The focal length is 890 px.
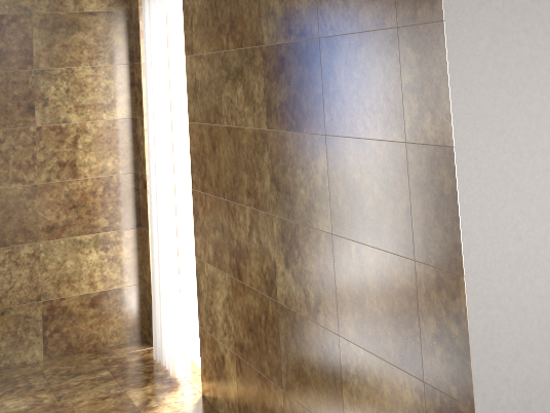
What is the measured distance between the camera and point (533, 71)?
2597mm

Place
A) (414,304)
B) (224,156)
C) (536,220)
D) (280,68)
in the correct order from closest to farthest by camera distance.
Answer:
(536,220)
(414,304)
(280,68)
(224,156)

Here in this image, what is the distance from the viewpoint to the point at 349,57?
3.05 meters

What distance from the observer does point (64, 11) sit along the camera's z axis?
578 cm

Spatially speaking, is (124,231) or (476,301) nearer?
(476,301)

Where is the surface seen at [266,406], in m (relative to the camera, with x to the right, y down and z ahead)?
(-0.03, 0.83, 4.22)

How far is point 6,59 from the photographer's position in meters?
5.69

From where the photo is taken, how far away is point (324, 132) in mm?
3312

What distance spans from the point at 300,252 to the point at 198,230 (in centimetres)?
137

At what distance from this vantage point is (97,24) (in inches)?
231

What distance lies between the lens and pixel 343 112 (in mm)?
3149

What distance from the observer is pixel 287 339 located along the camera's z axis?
389 centimetres

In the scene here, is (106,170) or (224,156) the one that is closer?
(224,156)

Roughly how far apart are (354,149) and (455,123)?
0.64 meters

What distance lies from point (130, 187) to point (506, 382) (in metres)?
3.83

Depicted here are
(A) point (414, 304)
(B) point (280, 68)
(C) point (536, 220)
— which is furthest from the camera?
(B) point (280, 68)

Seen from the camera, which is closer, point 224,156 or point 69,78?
point 224,156

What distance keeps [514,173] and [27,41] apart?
13.0 ft

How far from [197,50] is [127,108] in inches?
57.8

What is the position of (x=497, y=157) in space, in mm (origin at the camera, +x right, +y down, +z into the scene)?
(641, -133, 2576)

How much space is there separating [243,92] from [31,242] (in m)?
2.38

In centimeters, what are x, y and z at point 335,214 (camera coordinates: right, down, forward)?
(22, 3, 332)

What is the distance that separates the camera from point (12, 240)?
231 inches
